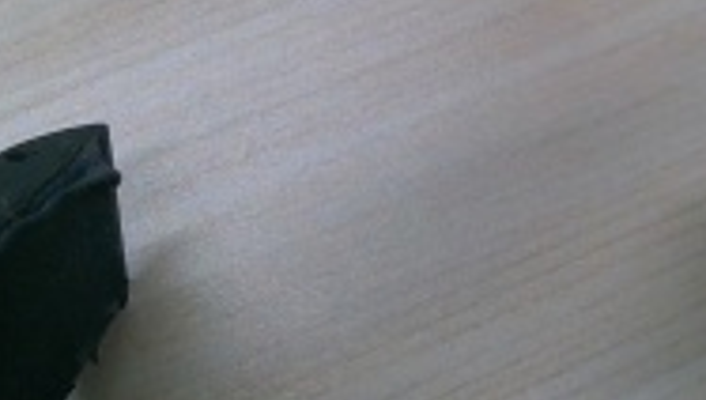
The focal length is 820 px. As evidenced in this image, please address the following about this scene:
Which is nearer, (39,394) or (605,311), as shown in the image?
(39,394)

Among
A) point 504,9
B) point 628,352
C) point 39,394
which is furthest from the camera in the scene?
point 504,9

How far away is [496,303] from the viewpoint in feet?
0.34

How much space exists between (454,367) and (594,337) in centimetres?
1.8

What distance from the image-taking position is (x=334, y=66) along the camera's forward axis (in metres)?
0.12

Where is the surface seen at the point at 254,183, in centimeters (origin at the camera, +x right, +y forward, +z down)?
(-1.3, 11.2, -0.2)

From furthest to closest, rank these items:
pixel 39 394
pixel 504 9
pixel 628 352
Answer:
1. pixel 504 9
2. pixel 628 352
3. pixel 39 394

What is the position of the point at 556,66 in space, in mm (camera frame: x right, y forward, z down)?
(30, 117, -20)

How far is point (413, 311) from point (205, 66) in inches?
1.85

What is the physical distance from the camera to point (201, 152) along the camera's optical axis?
4.49 inches

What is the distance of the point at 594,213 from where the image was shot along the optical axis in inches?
4.25

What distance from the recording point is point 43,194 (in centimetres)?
7.9

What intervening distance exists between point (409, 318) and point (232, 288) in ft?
0.07

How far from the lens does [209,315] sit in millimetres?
105

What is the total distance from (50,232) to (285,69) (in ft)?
0.16

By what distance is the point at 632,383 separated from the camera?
3.92 inches

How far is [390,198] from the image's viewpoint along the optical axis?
0.361ft

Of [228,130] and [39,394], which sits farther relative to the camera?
[228,130]

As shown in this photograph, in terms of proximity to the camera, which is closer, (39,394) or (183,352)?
(39,394)

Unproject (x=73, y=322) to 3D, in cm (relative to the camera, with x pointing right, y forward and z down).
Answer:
(-2.8, 8.4, 1.2)

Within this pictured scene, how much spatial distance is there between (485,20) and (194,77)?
0.143ft

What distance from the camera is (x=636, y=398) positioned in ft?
0.32

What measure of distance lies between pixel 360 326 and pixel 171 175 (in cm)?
3.3
